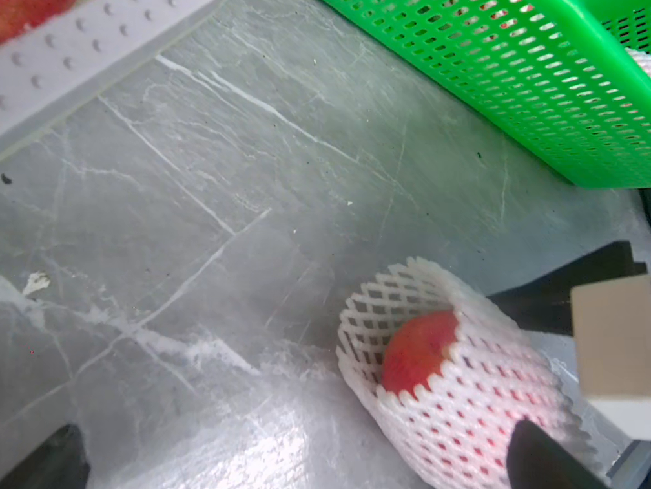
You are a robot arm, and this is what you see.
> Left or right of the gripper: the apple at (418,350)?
right
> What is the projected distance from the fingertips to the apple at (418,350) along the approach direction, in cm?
5.5 centimeters
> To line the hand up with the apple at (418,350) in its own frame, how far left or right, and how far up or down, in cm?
right by 4.3 centimeters and down by 2.8 centimeters
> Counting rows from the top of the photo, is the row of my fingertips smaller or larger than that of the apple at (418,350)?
larger
